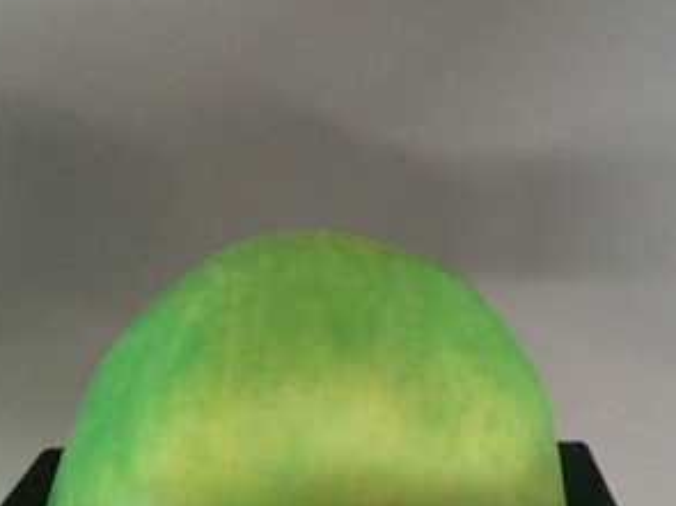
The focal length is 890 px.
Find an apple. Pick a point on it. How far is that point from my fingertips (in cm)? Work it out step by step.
Where the fingertips would meet: pixel (316, 470), depth ~ 16.4 cm
Apple: pixel (305, 497), depth ~ 10.4 cm
Forward = object depth - fingertip depth = 10.4 - 16.4 = -6.0 cm
Right of the fingertips ~ 0.3 cm
Down from the fingertips ~ -1.9 cm
Straight-line distance = sqrt(forward**2 + right**2 + down**2) = sqrt((-6.0)**2 + 0.3**2 + (-1.9)**2) = 6.3 cm
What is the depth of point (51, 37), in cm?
20.9
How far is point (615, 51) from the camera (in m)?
0.202
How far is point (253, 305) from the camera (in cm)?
12.1
